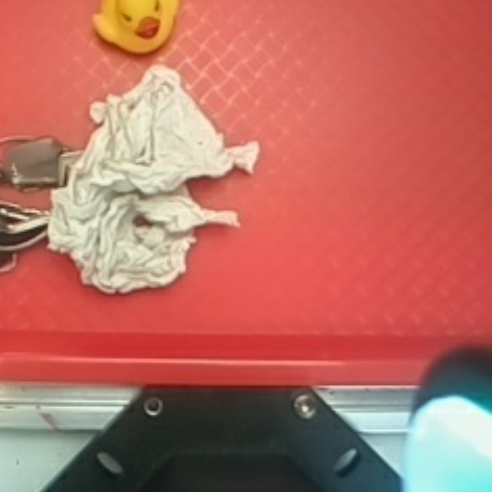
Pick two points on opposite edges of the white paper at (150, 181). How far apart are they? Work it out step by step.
True size ~ 7.7 cm
Endpoints: (75, 266), (207, 118)
Size in pixels = sqrt((207 - 75)**2 + (266 - 118)**2) = 198 px
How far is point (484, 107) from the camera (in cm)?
28.8
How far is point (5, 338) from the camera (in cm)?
26.9
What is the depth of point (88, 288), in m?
0.276
